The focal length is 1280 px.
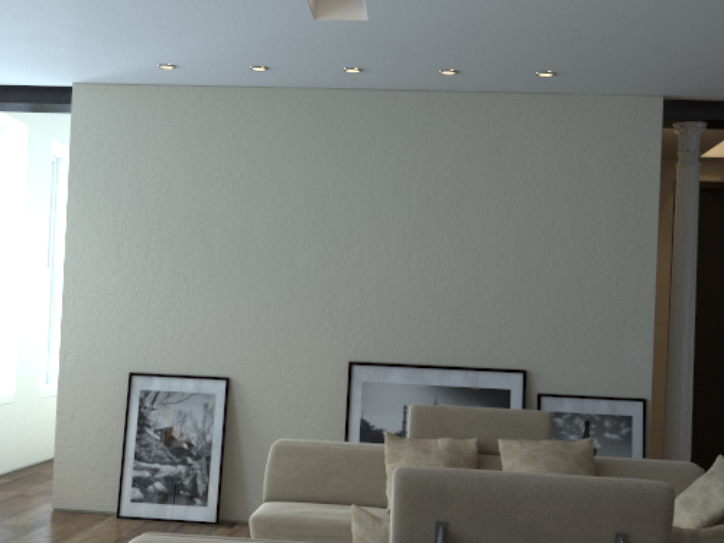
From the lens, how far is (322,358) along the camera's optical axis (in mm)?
8710

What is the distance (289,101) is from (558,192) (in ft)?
6.29

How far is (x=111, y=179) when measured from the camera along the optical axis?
8.85 meters

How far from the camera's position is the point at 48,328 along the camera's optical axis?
1290 cm

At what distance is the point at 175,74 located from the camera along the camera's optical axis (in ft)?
27.9

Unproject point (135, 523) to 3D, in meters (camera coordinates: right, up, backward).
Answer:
(-1.50, -1.67, -8.38)

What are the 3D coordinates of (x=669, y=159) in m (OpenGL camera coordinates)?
(2.70, 0.98, -11.58)

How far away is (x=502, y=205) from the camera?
871 centimetres

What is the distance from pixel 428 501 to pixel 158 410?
207 inches

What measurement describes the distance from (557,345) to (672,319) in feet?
3.15

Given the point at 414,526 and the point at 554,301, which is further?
the point at 554,301

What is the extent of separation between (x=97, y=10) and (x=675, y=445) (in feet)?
16.1

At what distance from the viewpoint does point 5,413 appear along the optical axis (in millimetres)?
10631

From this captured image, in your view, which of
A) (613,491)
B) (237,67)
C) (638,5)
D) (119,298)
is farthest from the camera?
(119,298)

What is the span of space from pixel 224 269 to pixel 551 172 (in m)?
2.30

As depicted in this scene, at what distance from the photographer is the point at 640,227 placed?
8655mm

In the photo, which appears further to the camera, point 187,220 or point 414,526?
point 187,220

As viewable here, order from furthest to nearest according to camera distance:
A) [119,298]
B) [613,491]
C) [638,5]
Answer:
[119,298], [638,5], [613,491]

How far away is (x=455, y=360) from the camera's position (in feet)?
28.4

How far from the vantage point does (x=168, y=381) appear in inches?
344

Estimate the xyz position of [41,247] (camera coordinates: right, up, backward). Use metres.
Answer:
(-2.92, 0.22, -11.49)

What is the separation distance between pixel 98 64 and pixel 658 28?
3522 mm

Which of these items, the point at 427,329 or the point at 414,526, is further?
the point at 427,329
